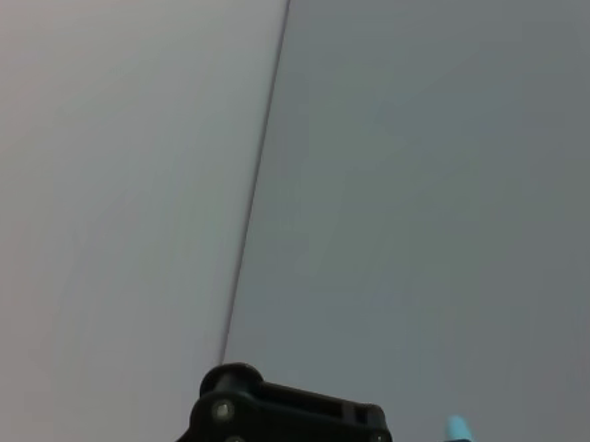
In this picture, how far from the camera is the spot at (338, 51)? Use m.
Looks like 0.798 meters.
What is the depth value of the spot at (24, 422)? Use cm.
Roughly 69.9 centimeters.
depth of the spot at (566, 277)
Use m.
Its depth is about 0.545 meters.
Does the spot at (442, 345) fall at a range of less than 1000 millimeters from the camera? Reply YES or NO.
YES
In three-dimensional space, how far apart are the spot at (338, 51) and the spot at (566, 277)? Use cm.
It's about 35.6 centimeters.
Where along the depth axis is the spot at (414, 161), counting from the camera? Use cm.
About 67.9 centimeters from the camera.
